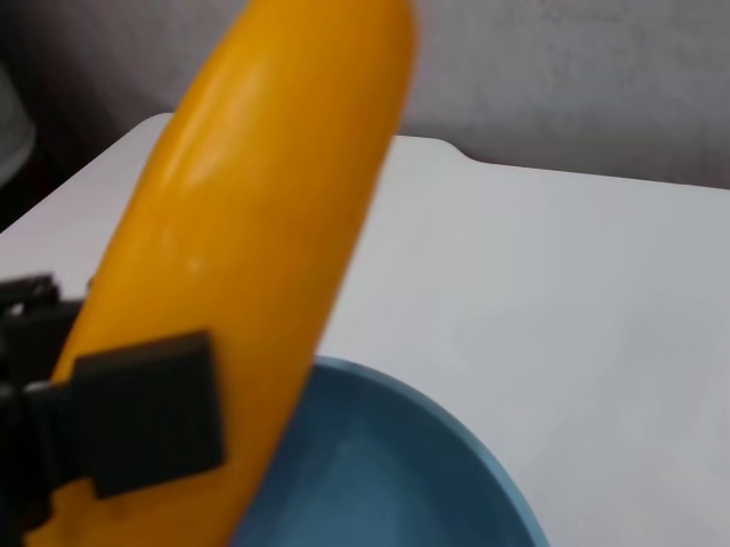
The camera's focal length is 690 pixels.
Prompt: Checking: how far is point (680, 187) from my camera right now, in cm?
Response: 46.5 cm

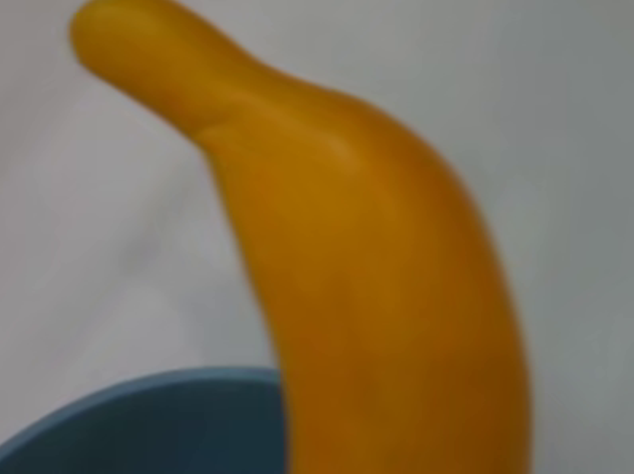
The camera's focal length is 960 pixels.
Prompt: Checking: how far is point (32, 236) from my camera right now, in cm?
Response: 32.9 cm

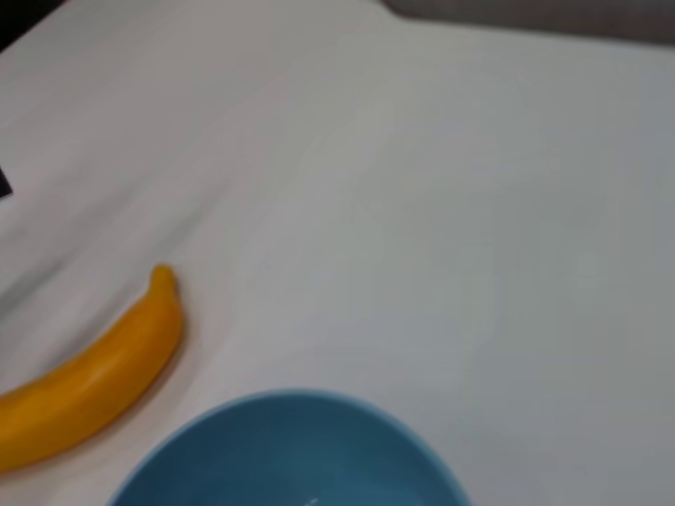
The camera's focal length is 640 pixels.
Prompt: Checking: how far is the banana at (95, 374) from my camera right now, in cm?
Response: 33.9 cm

